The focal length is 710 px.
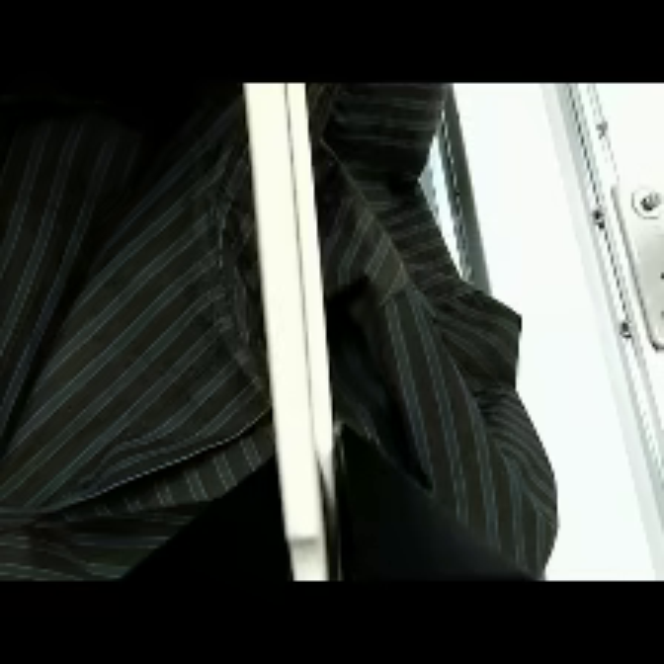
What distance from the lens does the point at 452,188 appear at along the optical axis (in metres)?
0.39

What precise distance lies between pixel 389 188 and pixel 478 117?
0.301 feet

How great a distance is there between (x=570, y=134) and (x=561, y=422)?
179 millimetres

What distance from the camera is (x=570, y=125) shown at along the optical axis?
0.43m

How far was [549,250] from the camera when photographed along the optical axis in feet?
1.31

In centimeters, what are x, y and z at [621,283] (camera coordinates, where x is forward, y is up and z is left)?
(39.5, 3.3, -17.3)

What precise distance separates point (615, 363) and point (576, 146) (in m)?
0.14

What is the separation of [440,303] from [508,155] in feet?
0.40

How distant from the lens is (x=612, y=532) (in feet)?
1.16

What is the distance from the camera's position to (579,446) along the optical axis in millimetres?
365

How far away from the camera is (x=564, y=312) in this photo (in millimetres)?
388

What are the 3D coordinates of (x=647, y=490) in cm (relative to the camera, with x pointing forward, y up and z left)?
(36.7, -7.6, -17.4)

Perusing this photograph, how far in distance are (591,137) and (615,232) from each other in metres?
0.07

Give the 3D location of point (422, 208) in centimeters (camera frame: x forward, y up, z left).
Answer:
(36.8, 6.9, -5.8)

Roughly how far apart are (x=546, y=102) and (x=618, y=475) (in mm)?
225

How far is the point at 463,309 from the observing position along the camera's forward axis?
347 mm

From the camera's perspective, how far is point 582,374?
379mm

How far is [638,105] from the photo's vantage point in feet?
1.47
